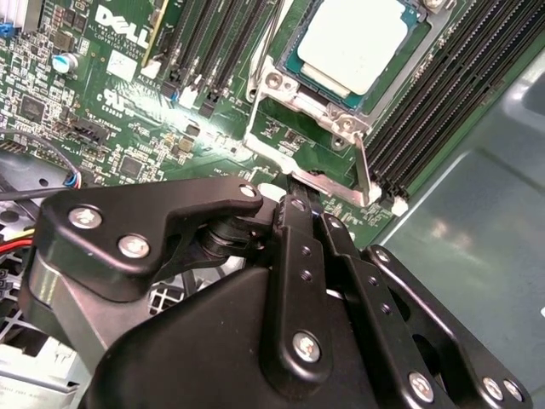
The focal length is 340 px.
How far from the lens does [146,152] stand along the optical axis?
0.648 ft

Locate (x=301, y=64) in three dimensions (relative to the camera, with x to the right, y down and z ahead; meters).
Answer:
(0.015, -0.069, 0.169)

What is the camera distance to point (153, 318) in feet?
0.21

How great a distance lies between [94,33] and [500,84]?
0.701 ft

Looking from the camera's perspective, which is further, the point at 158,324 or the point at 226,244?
the point at 226,244

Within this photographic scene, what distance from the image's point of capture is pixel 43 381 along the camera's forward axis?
0.18 metres

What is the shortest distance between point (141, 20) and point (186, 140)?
0.205ft

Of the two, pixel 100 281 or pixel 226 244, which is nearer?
pixel 100 281

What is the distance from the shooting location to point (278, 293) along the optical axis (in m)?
0.07

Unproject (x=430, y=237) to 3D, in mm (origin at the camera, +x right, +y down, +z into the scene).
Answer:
(91, 20, 191)

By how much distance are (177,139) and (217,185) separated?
0.324ft

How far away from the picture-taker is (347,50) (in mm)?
164

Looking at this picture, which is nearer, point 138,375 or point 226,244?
point 138,375

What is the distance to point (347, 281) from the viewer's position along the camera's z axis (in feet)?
0.31

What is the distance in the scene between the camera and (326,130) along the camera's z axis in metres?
0.19

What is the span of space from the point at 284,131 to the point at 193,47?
6.5 cm

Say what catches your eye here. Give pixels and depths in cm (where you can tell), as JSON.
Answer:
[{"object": "silvery cpu locking lever", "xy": [365, 166]}, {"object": "lowered cpu cover", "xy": [298, 95], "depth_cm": 17.6}]

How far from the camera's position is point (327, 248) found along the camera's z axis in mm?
113
